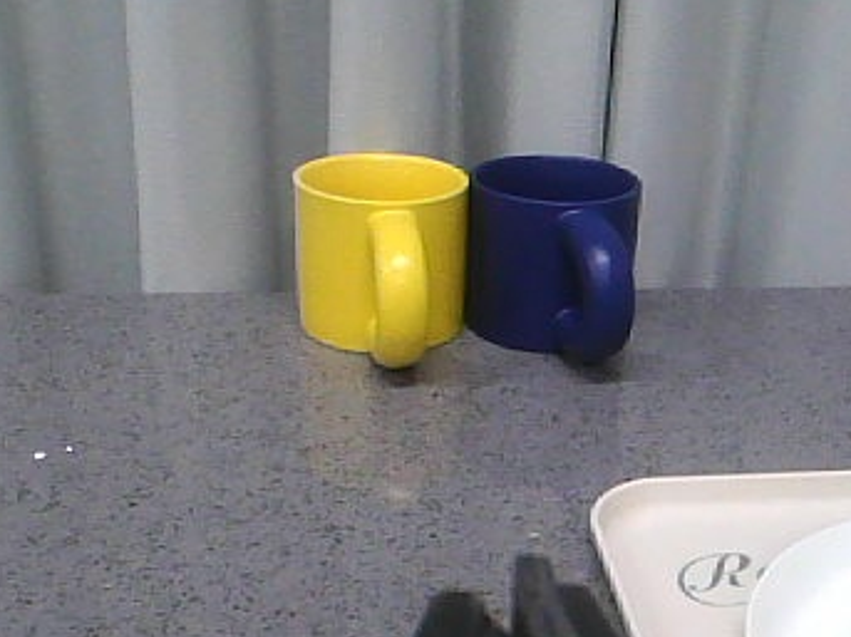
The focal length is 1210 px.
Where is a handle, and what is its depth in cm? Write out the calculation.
Pixel: (395, 330)
Opposite edges: (397, 368), (400, 212)
Span in pixels = √((400 - 397)² + (368 - 212)²) = 156 px
Physical span ≈ 7.5 cm
Depth = focal length · physical span / span in pixels = 1210 · 7.5 / 156 = 58.2 cm
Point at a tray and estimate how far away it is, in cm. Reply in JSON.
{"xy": [683, 541], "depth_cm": 47.1}
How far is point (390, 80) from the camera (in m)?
0.643
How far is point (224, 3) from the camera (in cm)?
62.3
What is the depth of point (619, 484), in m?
0.511
